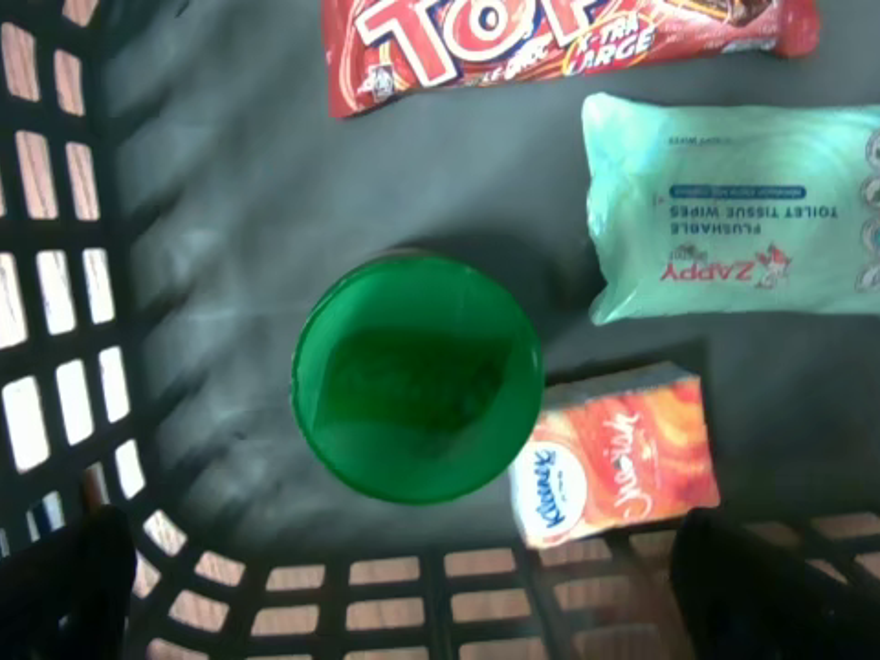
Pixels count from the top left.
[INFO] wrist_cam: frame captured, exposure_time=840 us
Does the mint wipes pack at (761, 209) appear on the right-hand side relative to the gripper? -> Yes.
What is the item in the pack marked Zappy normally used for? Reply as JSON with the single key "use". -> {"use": "wiping and cleaning yourself at the toilet"}
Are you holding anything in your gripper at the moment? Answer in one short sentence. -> No, my gripper isn't holding anything.
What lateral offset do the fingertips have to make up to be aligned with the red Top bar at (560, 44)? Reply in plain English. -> Something like 5.8 cm to the right.
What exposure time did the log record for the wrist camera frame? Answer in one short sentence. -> The log recorded an exposure time of 840 us.
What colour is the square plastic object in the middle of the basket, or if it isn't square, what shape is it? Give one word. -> Round
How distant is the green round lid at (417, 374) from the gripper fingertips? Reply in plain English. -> The fingertips are 6.5 cm from the green round lid at (417, 374).
